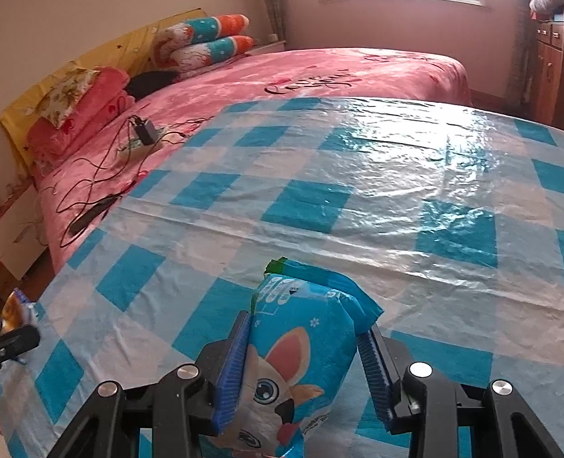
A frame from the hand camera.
- Would you say the spot at pixel (537, 147) sits under 13 centimeters away from the camera?
- no
- Is the spot at pixel (160, 322) more distant from the camera than 10 centimeters?
- yes
- How far is the spot at pixel (408, 172) from me, looking through this camera?
- Approximately 21.9 centimeters.
- Distance from camera to the spot at pixel (155, 215): does it exceed 50 centimeters?
- no
- Depth-wise, the spot at pixel (349, 33) or the spot at pixel (388, 89): which comes first?
- I'd say the spot at pixel (388, 89).
- Estimate the distance from the camera to the spot at pixel (323, 155).
- 26.5 centimeters or so.
- Estimate the true distance between the spot at pixel (160, 322) and the spot at pixel (408, 172).
- Estimated: 22.3 centimeters.
